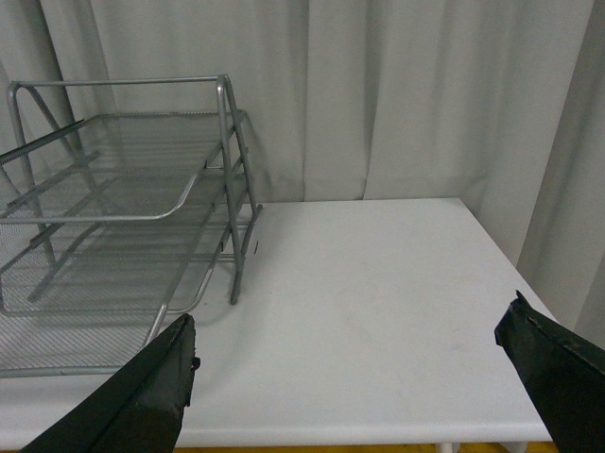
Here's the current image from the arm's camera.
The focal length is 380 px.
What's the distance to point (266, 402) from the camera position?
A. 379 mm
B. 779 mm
A.
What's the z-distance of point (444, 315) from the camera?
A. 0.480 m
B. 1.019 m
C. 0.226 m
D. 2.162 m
A.
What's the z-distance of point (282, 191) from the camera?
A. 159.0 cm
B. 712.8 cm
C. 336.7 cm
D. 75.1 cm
D.
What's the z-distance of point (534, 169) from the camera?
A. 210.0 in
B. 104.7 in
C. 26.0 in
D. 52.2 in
C.
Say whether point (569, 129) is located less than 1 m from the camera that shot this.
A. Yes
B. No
A.
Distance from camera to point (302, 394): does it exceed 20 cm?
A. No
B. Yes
B.
